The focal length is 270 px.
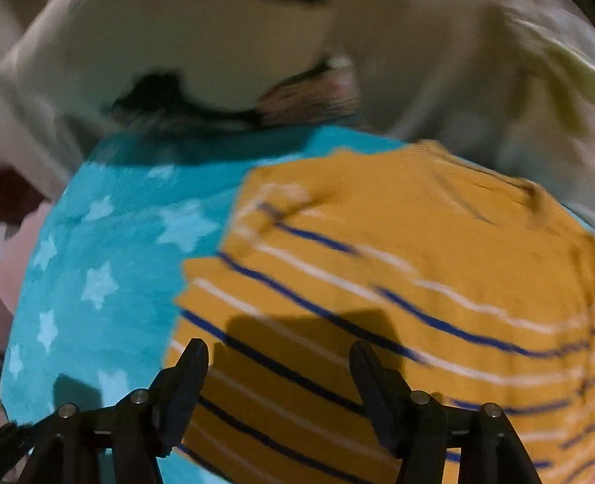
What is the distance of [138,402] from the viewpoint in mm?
59

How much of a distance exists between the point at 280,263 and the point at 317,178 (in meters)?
0.08

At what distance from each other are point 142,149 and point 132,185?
62mm

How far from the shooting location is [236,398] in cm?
13.2

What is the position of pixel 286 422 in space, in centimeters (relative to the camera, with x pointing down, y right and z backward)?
(9.9, -0.4, -12.4)

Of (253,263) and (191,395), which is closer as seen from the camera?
(191,395)

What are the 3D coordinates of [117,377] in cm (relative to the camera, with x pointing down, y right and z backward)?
(11.2, -15.3, -17.0)

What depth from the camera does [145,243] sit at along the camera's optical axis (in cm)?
22.5

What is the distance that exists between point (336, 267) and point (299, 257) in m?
0.02

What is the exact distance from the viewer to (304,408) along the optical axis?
5.01 inches

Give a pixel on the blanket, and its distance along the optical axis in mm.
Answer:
[78,277], 222 mm

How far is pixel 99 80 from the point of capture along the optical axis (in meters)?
0.15

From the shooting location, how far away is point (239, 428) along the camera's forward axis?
124mm

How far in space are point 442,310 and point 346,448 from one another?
0.331 ft

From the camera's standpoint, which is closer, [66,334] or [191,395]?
[191,395]

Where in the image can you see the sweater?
[392,277]

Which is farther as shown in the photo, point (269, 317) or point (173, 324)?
point (173, 324)

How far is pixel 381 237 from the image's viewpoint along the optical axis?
18.0cm

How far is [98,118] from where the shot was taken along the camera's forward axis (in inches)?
8.76
